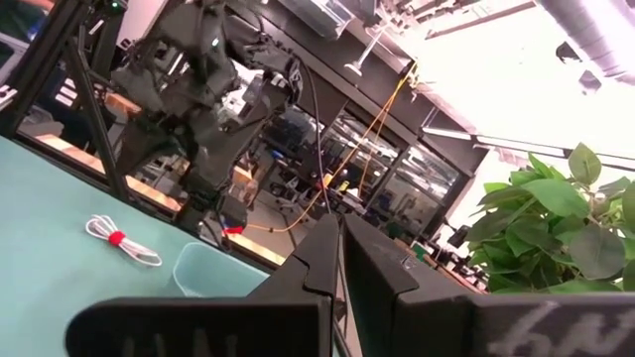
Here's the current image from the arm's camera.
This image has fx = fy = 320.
Question: Depth-wise, which is further back, the spot at pixel column 388, row 80 or the spot at pixel column 168, row 94?
Answer: spot at pixel column 388, row 80

Question: Let me know the depth of the spot at pixel column 369, row 56. Give it in meters. Digits only.
Answer: 4.55

Question: How far apart are the spot at pixel column 388, row 80 and the spot at pixel column 369, row 56 in real space, point to point in meters? Digits only.
Answer: 0.44

